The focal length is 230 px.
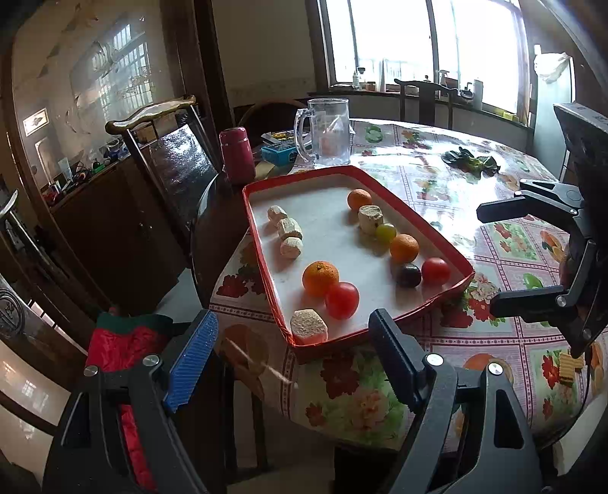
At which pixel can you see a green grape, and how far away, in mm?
(386, 232), 266 mm

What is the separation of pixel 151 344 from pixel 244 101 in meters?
1.878

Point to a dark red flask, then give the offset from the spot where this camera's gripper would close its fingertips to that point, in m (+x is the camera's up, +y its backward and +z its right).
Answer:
[238, 156], offset (0.248, -0.369, -0.124)

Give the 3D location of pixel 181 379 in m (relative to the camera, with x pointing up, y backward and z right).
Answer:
(-0.049, -0.071, -0.042)

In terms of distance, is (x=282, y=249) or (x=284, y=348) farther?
(x=282, y=249)

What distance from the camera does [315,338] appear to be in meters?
0.169

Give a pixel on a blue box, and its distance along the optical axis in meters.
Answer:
(279, 154), 0.499 meters

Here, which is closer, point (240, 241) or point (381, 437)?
point (381, 437)

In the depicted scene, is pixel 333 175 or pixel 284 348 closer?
pixel 284 348

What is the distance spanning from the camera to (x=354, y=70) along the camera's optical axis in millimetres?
1382

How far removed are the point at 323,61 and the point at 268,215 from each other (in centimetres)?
169.7

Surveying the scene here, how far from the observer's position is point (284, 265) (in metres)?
0.271

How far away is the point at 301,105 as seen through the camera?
1.574 meters

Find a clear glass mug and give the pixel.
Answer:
[327, 131]

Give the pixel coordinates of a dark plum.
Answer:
(409, 275)

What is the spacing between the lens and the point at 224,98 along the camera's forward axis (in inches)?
59.24

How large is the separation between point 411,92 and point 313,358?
1811mm

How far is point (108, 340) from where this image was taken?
396 mm

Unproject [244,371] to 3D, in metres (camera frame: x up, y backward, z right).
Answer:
(-0.124, -0.212, -0.049)

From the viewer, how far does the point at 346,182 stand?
15.92 inches

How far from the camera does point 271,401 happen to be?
19.2cm

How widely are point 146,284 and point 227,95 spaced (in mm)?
1590

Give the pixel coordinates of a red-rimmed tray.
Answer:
[262, 243]
